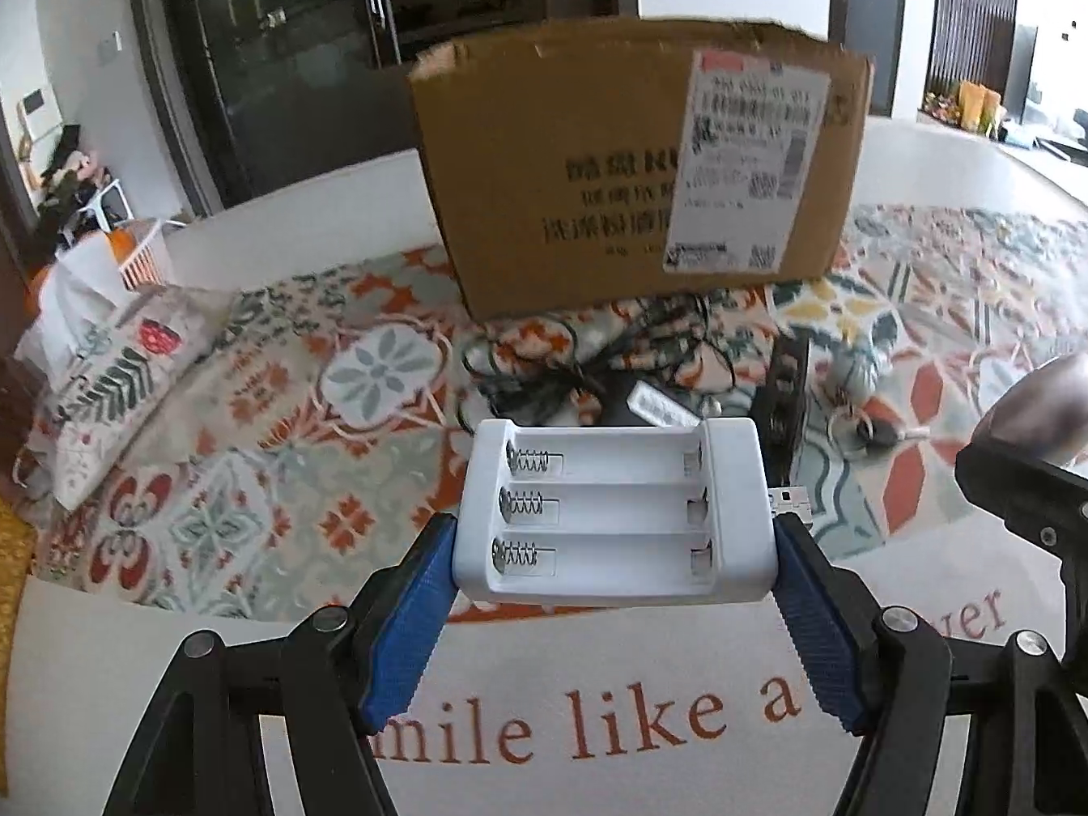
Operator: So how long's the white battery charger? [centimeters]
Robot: 7.6 cm
